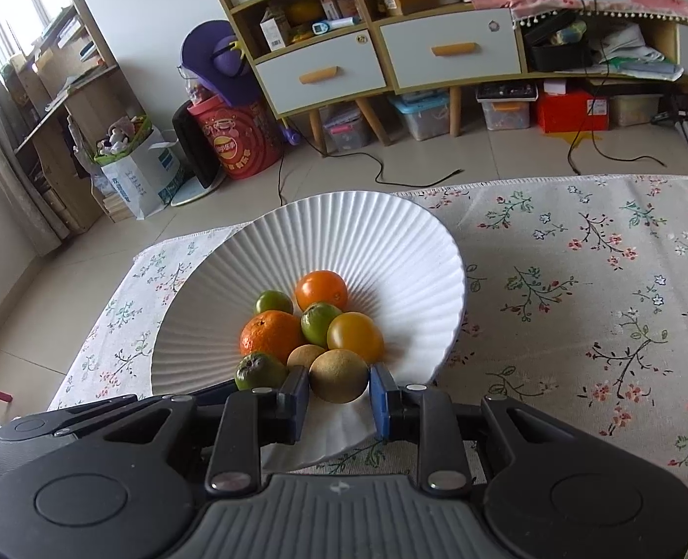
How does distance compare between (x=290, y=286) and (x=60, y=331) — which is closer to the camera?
(x=290, y=286)

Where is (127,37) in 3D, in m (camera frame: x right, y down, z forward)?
(-0.918, -1.048, 1.112)

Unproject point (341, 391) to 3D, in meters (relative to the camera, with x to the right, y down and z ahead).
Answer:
(-0.001, 0.040, 0.128)

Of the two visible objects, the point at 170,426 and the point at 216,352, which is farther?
the point at 216,352

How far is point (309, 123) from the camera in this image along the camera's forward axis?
1.14 meters

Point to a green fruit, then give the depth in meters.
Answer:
(259, 370), 0.133 meters

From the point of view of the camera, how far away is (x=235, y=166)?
50.06 inches

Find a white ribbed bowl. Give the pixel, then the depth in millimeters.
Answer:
[390, 229], 241 millimeters

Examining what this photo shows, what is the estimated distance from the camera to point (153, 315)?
331 mm

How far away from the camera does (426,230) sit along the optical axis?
21.9 centimetres

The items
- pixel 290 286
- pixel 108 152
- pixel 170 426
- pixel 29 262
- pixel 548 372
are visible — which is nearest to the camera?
pixel 170 426

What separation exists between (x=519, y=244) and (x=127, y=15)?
167.5 cm

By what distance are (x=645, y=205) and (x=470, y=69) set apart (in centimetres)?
80.7

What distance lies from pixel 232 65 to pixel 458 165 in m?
0.77

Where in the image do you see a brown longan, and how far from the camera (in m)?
(338, 374), 0.129 m

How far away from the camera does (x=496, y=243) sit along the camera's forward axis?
24.7 centimetres

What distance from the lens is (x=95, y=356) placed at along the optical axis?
32.1cm

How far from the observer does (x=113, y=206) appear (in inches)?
59.05

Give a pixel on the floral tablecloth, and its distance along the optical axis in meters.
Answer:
(611, 298), 0.184 meters

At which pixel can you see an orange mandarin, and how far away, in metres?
(270,333), 0.203 metres

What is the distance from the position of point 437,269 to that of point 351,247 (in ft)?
0.25

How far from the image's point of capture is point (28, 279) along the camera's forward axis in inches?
63.16
